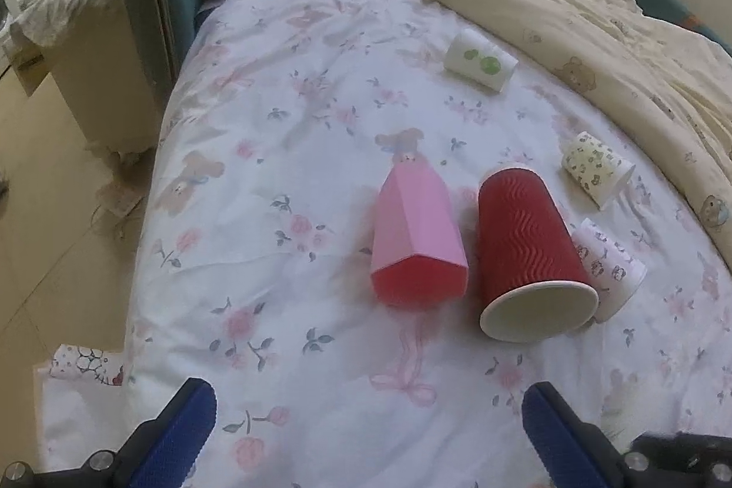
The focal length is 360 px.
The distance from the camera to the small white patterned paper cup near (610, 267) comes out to 240 millimetres.
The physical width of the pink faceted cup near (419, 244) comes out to 56 millimetres.
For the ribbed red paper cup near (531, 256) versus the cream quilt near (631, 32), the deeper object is the cream quilt.
